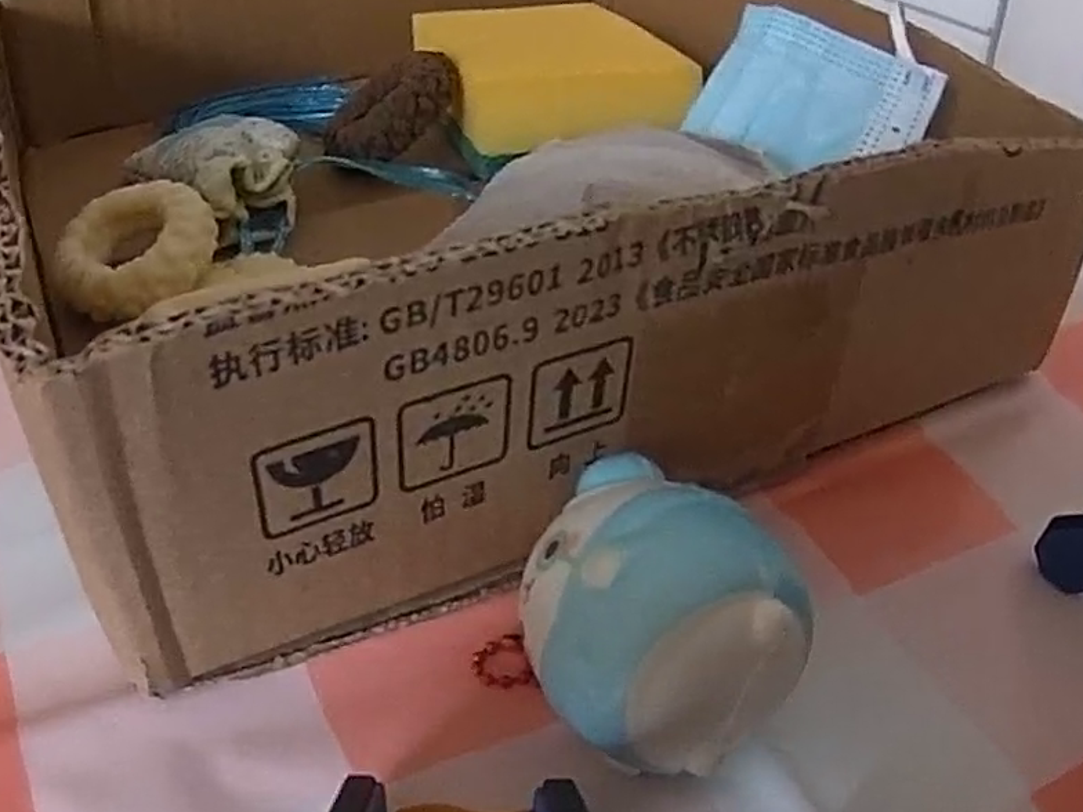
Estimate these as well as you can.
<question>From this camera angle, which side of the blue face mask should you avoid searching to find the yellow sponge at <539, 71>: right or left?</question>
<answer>right</answer>
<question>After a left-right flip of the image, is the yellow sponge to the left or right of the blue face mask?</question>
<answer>right</answer>
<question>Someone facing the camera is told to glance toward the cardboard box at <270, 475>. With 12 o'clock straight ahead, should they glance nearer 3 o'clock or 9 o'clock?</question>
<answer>3 o'clock</answer>
